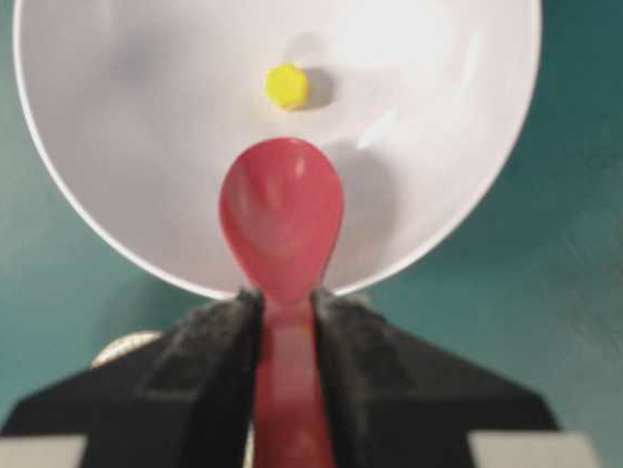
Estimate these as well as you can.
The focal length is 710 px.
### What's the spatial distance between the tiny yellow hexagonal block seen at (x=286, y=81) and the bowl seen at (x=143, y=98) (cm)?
Roughly 5.0 cm.

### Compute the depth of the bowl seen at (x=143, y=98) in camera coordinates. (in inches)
Looks like 9.7 in.

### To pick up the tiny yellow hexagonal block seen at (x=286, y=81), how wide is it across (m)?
I'd say 0.014 m.

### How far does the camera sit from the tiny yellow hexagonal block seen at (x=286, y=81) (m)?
0.242 m from the camera.

